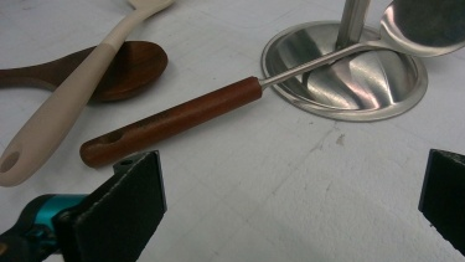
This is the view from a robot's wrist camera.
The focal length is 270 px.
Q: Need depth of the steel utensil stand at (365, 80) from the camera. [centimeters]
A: About 21.9 centimeters from the camera.
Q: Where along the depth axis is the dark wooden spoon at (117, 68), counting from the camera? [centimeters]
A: It's roughly 23.3 centimeters from the lens.
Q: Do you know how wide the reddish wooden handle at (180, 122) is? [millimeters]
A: Maybe 17 millimeters.
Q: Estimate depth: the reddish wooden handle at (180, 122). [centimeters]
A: The camera is 18.4 centimeters from the reddish wooden handle at (180, 122).
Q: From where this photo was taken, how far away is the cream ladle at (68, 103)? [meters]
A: That's 0.179 meters.
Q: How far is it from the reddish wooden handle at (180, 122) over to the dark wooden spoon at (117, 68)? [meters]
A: About 0.100 meters.
